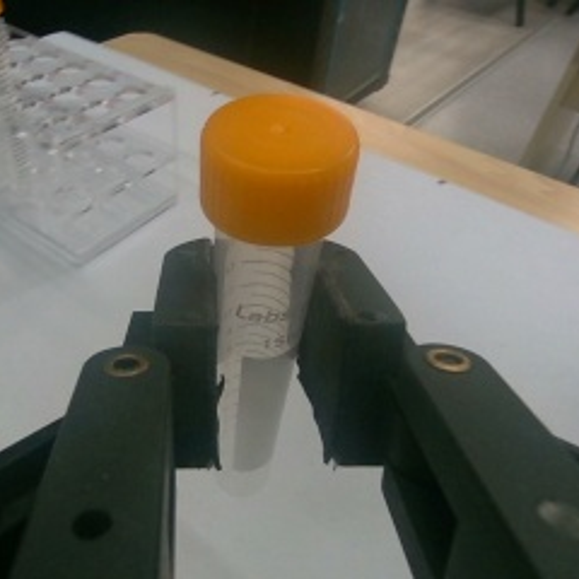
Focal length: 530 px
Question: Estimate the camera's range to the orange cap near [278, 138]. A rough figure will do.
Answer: Approx. 6 centimeters

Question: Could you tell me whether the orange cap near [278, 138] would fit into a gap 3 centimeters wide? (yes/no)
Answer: Yes

